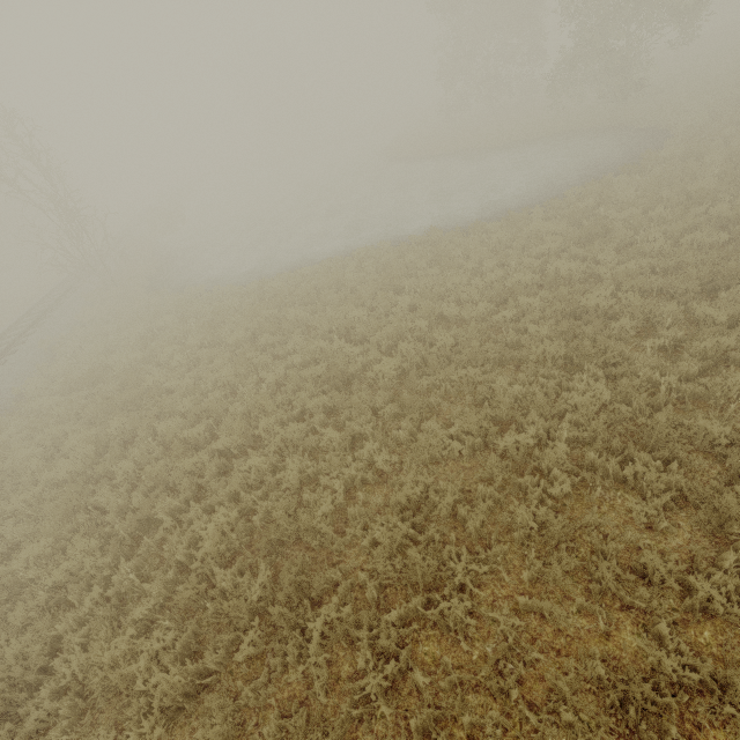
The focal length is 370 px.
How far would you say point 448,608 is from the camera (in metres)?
4.67

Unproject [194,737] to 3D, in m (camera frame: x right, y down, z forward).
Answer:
(-2.05, 4.30, 4.33)

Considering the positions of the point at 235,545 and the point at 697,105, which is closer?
the point at 235,545

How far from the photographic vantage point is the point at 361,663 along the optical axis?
13.9 ft

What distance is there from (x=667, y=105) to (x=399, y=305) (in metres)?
20.6

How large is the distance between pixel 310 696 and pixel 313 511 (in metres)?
2.34

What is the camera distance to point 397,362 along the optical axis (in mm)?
8203

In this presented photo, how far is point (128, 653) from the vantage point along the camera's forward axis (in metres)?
4.91

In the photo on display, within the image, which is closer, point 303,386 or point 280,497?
point 280,497

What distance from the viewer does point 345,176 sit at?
109 ft

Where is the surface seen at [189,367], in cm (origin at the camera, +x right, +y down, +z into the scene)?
(-579, -9, 1184)

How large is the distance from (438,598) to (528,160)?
22962mm

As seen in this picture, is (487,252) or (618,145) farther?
(618,145)

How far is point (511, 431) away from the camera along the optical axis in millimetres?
5902

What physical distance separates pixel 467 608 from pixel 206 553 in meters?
4.36

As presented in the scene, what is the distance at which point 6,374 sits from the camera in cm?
1434

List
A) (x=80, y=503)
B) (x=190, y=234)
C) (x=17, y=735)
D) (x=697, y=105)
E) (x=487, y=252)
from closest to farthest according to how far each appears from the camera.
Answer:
(x=17, y=735) < (x=80, y=503) < (x=487, y=252) < (x=697, y=105) < (x=190, y=234)

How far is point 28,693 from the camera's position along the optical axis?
5.17 meters

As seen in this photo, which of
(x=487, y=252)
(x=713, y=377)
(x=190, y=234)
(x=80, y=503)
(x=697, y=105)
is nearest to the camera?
(x=713, y=377)

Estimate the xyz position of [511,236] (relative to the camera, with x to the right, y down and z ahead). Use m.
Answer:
(4.75, -4.48, 12.41)
